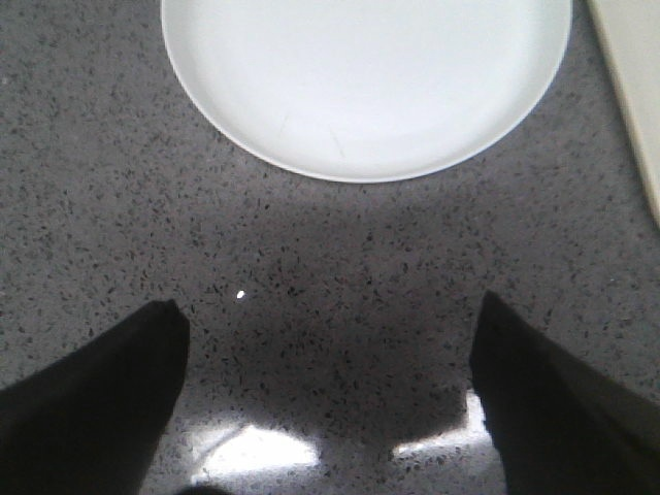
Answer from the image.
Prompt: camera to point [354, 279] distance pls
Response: 217 millimeters.

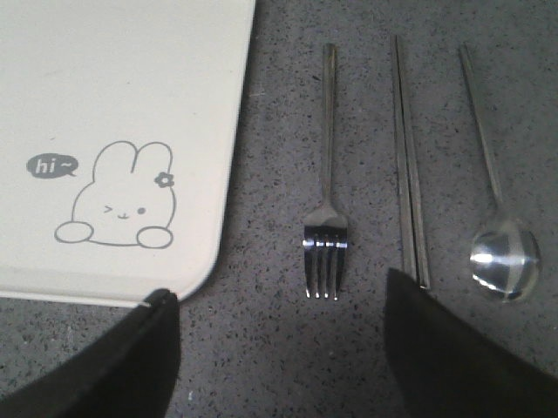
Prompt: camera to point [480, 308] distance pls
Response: 226 millimeters.

